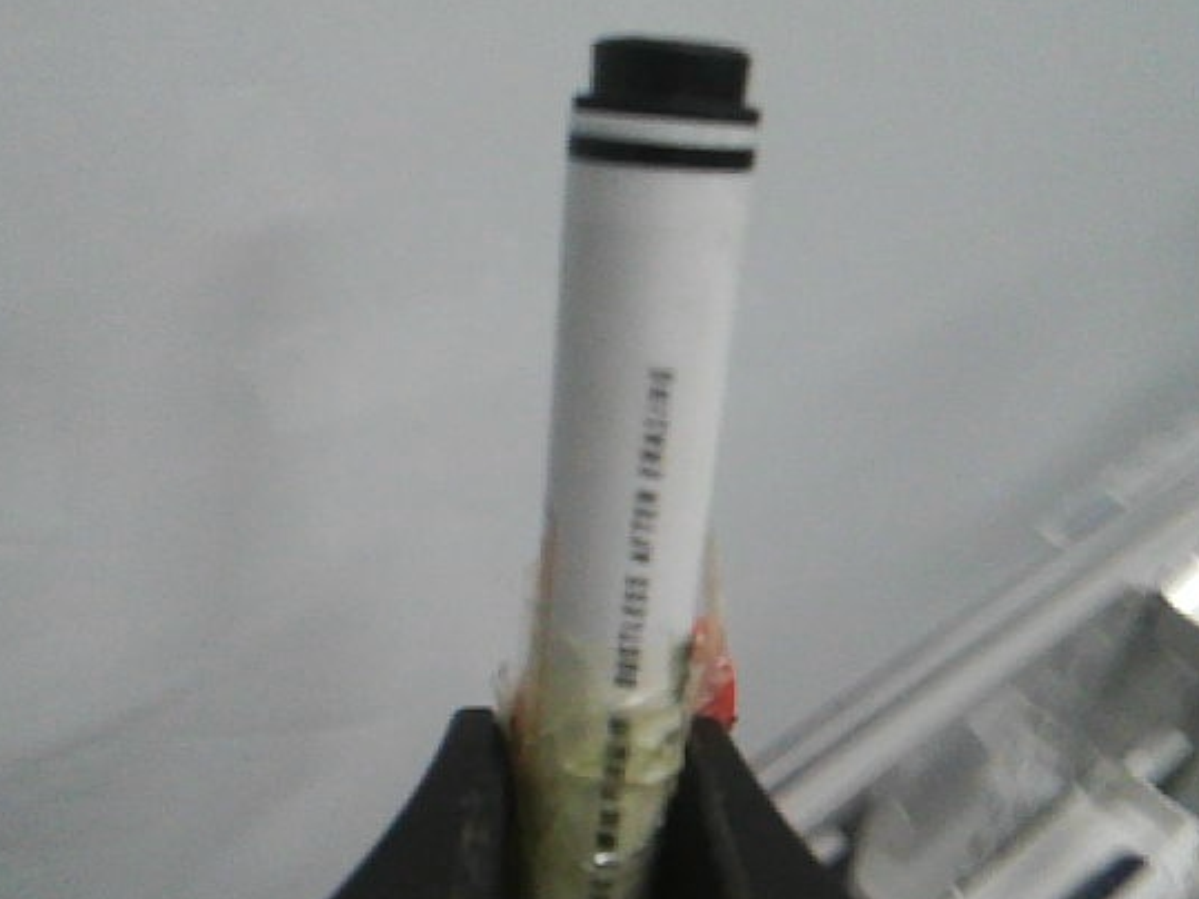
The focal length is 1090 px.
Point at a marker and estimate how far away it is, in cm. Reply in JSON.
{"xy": [661, 127], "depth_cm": 7.7}
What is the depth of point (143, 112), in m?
0.115
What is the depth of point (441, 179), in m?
0.141
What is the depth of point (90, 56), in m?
0.109
